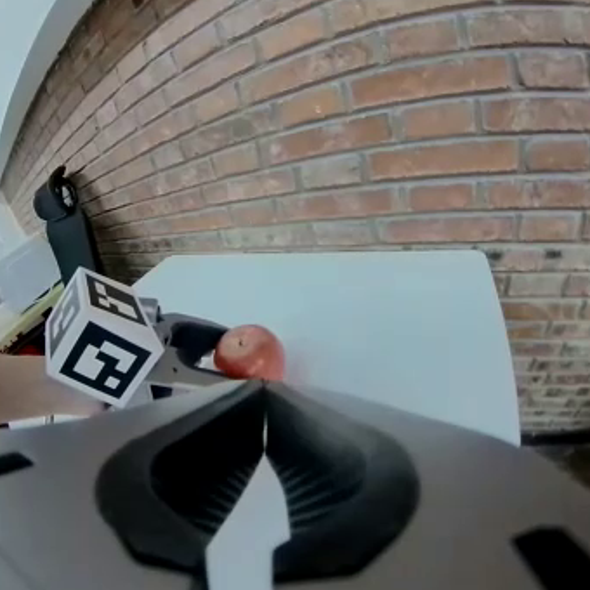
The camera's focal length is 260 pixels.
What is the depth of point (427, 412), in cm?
21.5
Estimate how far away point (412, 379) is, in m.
0.252
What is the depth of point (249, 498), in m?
0.195
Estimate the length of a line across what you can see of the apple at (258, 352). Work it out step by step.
Actual span: about 7.6 cm
Opposite edges: (214, 349), (283, 354)
Span in pixels = sqrt((283 - 214)^2 + (354 - 349)^2) = 69 px
